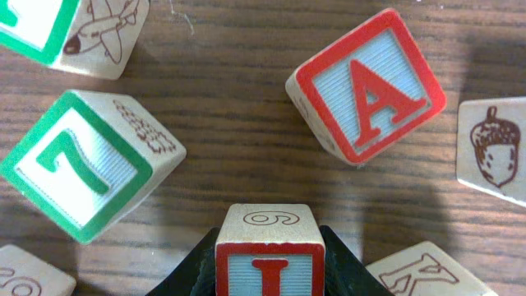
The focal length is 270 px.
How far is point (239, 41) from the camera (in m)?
0.09
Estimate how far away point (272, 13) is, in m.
0.09
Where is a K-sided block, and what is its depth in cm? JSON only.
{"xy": [427, 271], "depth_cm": 8.9}
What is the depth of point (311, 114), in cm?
7.4
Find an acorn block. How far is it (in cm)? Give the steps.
Position in the image: (493, 148)
Endpoints: (490, 99), (490, 194)
Size in pixels = 194 − 99 = 95 px
Physical size ≈ 3.0 cm
Depth = focal length × physical size / size in pixels = 270 × 3.0 / 95 = 8.5 cm
